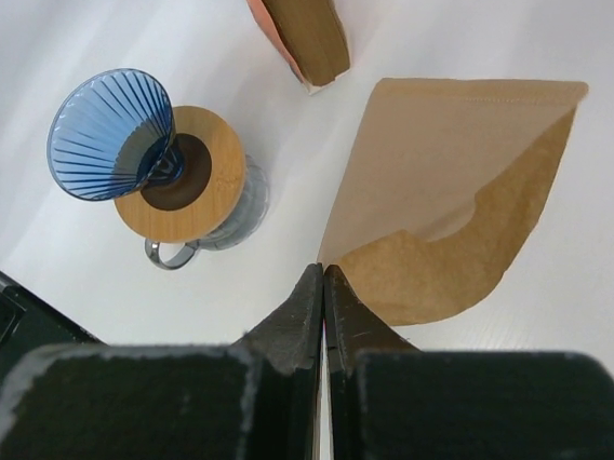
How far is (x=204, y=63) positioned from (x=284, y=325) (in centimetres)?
48.6

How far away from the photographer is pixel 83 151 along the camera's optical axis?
0.31 meters

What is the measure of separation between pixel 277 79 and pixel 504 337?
35.5cm

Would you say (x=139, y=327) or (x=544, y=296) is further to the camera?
(x=139, y=327)

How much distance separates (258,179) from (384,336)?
13.91 inches

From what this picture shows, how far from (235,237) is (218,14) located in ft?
0.95

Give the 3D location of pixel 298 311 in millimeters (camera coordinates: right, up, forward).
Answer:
(-2, -19, 98)

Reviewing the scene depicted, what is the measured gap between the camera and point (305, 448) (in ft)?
0.21

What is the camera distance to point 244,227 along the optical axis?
1.384 feet

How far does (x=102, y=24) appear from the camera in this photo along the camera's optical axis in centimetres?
56.2

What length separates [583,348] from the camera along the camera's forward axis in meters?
0.34

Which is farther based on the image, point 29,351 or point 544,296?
point 29,351

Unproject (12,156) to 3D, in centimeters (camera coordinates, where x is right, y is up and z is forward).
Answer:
(-37.7, 9.5, 55.3)

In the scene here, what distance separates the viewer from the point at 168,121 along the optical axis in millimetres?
290

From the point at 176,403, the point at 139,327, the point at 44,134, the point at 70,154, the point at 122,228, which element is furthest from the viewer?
the point at 44,134

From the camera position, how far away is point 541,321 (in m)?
0.36

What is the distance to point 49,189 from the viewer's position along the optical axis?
0.53m

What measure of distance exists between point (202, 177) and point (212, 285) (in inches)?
5.50

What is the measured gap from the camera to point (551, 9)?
411 millimetres

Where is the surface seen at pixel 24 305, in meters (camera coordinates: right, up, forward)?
(-0.321, -0.085, 0.493)

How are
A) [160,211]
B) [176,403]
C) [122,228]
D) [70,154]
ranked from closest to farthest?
[176,403] → [70,154] → [160,211] → [122,228]

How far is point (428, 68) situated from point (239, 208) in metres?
0.24

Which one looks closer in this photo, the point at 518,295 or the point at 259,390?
the point at 259,390
